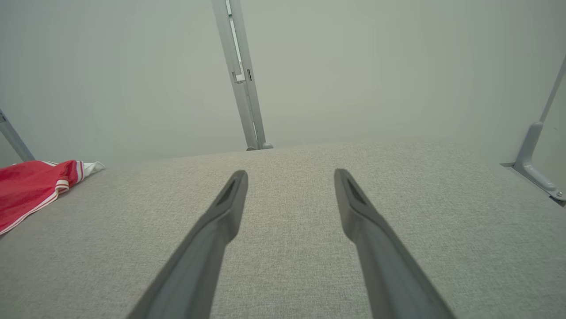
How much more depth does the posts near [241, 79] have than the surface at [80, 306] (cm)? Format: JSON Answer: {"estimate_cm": 49.2}
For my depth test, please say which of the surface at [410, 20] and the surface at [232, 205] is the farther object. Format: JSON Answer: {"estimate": "surface at [410, 20]"}
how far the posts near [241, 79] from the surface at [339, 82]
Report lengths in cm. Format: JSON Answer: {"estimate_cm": 31.8}
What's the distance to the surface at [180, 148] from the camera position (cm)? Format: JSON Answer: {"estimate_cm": 83.5}
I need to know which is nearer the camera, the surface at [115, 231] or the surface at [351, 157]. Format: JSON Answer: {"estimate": "surface at [115, 231]"}
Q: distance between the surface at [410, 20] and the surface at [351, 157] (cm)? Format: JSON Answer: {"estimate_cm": 49.4}
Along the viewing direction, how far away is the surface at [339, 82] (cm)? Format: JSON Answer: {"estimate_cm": 69.4}
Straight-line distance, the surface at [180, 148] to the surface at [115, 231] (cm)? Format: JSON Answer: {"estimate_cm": 57.7}
